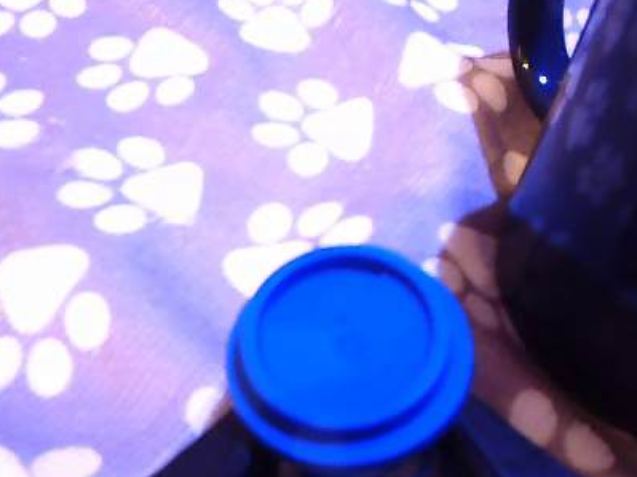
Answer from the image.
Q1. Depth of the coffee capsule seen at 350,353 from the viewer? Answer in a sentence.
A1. The distance between the lens and the coffee capsule seen at 350,353 is 9.6 cm.

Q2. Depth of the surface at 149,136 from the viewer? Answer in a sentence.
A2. The distance between the lens and the surface at 149,136 is 17.9 cm.

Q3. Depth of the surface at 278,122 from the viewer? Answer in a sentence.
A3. The distance between the lens and the surface at 278,122 is 18.4 cm.

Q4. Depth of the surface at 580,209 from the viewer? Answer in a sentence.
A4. The distance between the lens and the surface at 580,209 is 12.4 cm.

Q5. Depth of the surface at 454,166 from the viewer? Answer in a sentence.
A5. The distance between the lens and the surface at 454,166 is 17.3 cm.

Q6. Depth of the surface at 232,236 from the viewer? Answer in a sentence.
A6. The distance between the lens and the surface at 232,236 is 16.3 cm.

